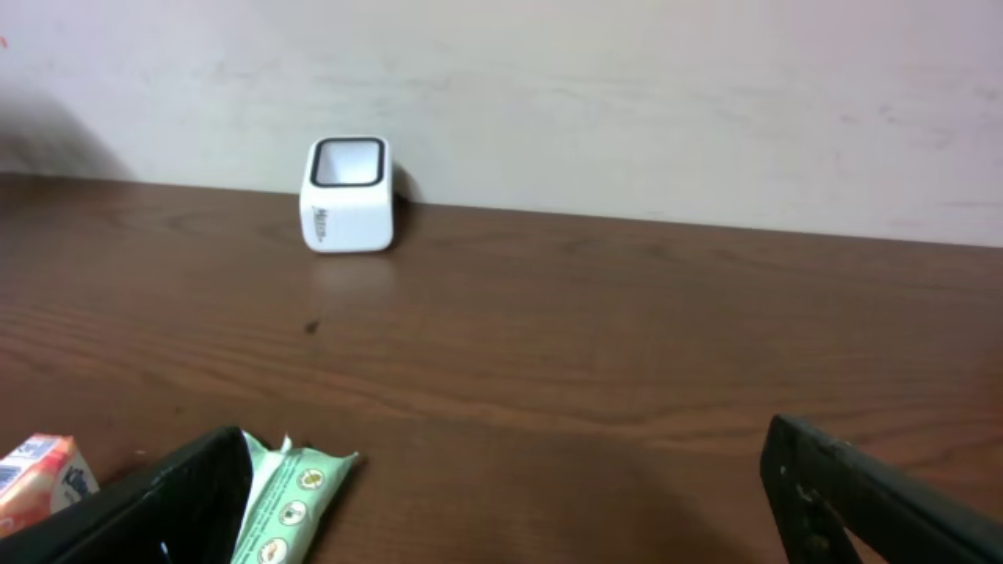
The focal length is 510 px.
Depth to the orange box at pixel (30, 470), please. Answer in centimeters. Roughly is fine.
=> I'd estimate 22 centimeters.
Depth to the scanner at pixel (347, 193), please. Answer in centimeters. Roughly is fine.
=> I'd estimate 48 centimeters.
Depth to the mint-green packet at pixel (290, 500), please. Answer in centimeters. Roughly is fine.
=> I'd estimate 24 centimeters.
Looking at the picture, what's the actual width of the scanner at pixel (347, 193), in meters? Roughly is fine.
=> Just about 0.09 meters.
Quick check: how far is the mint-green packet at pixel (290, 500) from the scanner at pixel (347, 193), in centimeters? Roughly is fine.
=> That's roughly 31 centimeters.
